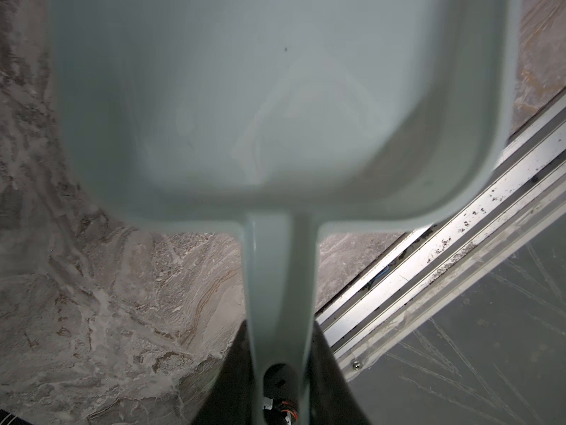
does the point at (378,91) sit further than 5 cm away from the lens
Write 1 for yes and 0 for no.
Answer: 1
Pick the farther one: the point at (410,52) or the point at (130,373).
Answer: The point at (130,373).
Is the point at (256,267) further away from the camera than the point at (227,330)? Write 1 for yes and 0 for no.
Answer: 0
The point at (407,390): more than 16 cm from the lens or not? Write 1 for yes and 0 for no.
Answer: 1
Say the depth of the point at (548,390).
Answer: 29.3 cm.
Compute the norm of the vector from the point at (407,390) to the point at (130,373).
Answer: 33.7 cm.
